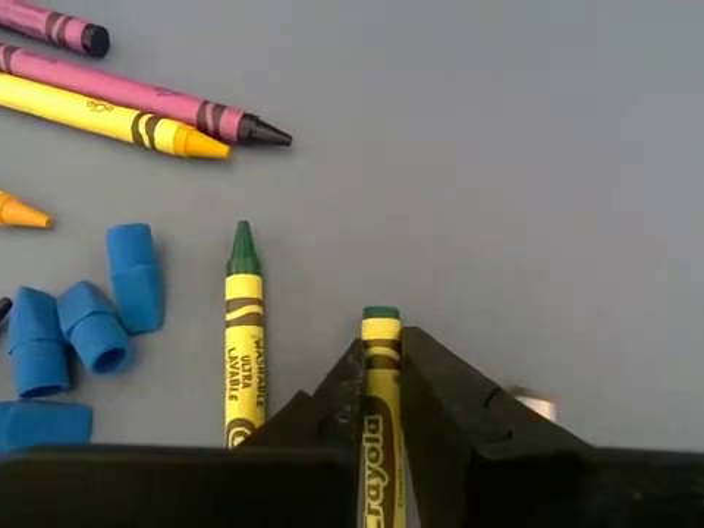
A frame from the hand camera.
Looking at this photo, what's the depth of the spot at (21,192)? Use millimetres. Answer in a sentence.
That's 113 mm.
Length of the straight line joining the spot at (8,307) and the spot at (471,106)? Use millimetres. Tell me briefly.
About 121 mm, straight-line.
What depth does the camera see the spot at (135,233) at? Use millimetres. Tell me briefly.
Roughly 102 mm.
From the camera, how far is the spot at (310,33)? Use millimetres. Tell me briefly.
Approximately 128 mm.
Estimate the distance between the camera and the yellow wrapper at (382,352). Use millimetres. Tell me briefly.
Looks like 98 mm.
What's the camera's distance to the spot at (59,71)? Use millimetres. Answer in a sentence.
I'd estimate 115 mm.
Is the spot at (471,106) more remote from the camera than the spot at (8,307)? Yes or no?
yes
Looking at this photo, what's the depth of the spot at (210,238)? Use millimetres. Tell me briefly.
111 mm from the camera.
